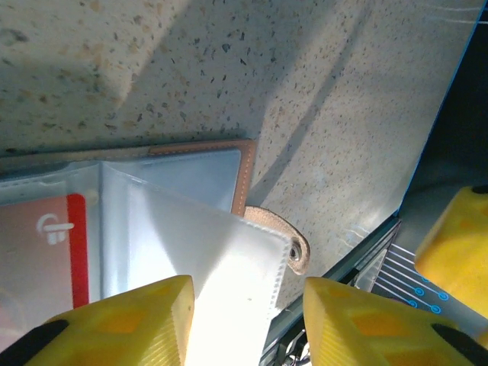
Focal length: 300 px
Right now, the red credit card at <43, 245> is 2.5 in from the gripper tips.
